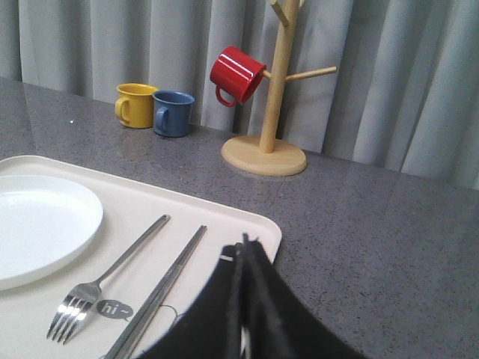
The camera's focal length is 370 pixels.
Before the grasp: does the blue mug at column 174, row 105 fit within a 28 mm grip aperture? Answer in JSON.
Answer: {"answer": false}
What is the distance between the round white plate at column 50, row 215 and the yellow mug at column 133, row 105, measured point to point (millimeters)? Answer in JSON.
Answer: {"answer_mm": 312}
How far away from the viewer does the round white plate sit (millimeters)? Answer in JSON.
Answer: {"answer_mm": 402}
